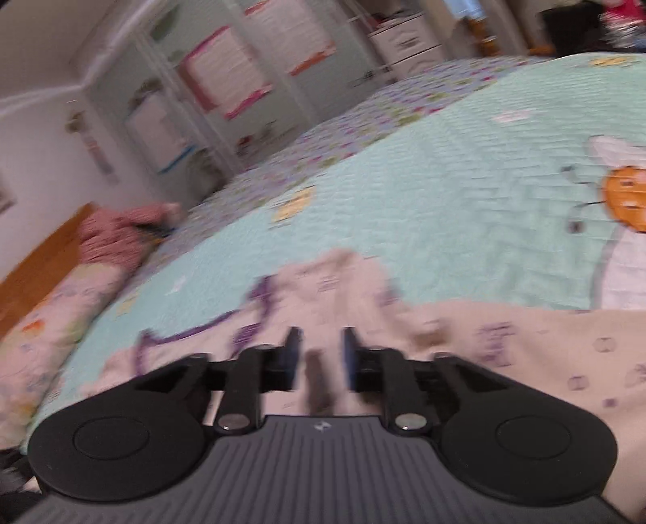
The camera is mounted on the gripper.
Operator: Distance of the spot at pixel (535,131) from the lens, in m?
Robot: around 0.209 meters
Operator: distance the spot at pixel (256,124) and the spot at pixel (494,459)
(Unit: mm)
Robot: around 2202 millimeters
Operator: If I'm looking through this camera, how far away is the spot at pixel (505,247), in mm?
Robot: around 144 millimeters
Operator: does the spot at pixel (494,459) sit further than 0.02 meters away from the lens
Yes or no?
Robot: yes
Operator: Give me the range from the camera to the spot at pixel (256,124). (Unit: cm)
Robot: around 192.2 centimeters
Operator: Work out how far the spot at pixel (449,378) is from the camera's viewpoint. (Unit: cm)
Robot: around 7.2 centimeters
